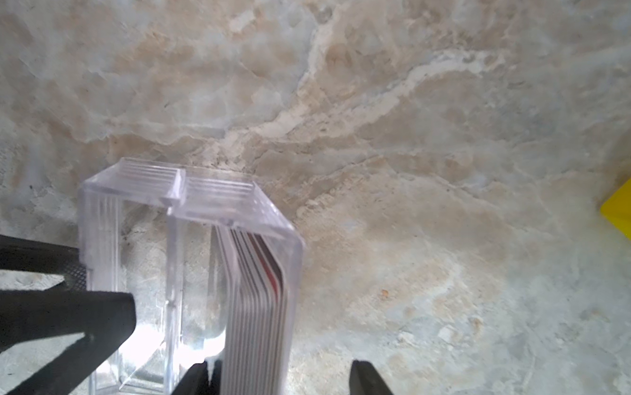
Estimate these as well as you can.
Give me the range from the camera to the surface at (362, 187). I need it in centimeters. Close to 13.4 cm.
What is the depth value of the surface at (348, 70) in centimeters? The camera is 12.7 cm from the surface at (348, 70).
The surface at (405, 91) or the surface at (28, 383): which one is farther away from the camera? The surface at (405, 91) is the more distant one.
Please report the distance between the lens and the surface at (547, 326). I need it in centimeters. Roughly 14.4 cm from the viewpoint.
